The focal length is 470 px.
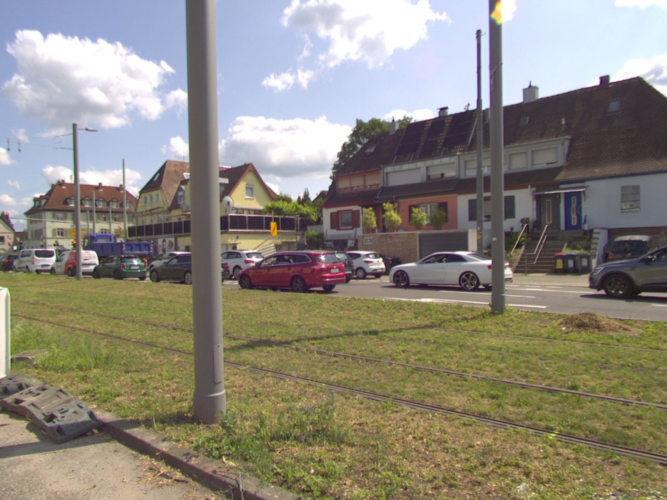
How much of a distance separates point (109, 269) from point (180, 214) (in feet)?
89.8

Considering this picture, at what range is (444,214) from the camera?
101 ft

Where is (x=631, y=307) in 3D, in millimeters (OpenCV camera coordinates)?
(7250, 1370, 12186)

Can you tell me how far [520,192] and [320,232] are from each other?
16.8 m

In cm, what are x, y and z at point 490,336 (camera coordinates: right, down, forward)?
(283, 153, 885)

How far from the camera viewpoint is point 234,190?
1820 inches

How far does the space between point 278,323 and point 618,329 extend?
661 cm

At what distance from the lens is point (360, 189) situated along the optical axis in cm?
3717

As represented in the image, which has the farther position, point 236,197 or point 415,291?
point 236,197

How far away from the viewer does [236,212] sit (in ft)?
146

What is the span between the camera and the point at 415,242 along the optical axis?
2751 cm

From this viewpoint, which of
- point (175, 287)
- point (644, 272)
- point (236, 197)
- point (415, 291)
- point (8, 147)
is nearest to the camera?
point (644, 272)

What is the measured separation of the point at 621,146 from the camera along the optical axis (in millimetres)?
27106

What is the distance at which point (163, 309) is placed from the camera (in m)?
13.4

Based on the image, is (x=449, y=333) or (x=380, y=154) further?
(x=380, y=154)

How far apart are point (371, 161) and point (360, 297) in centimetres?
2518

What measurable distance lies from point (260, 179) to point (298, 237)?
10.8m

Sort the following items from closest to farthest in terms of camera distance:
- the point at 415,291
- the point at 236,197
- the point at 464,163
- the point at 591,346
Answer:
the point at 591,346 → the point at 415,291 → the point at 464,163 → the point at 236,197

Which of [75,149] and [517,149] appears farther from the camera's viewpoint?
[517,149]

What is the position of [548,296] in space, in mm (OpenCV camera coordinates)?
(6295, 1351, 14498)

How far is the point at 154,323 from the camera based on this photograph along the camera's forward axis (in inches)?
427

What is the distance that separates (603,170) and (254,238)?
24695mm

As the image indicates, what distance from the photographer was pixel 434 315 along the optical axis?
35.7ft
